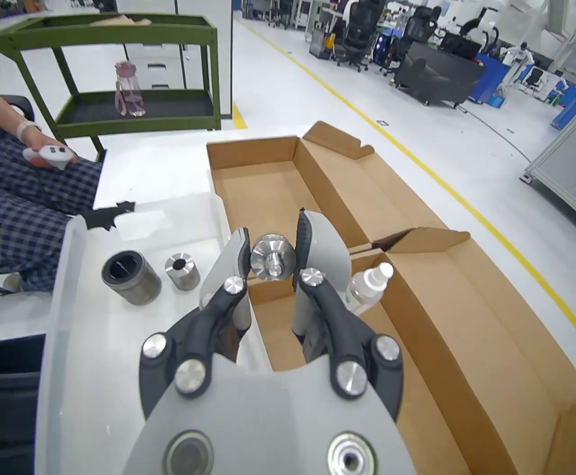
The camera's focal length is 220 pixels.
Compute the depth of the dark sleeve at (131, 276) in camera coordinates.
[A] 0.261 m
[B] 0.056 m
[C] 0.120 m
A
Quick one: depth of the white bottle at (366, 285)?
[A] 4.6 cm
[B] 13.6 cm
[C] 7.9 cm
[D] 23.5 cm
D
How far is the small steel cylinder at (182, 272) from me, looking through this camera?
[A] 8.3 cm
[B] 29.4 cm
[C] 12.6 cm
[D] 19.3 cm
B
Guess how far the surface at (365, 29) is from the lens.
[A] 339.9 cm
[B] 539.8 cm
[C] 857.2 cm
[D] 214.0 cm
A
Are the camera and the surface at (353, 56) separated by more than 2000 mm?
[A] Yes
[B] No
A
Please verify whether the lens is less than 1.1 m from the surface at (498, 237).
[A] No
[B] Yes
A
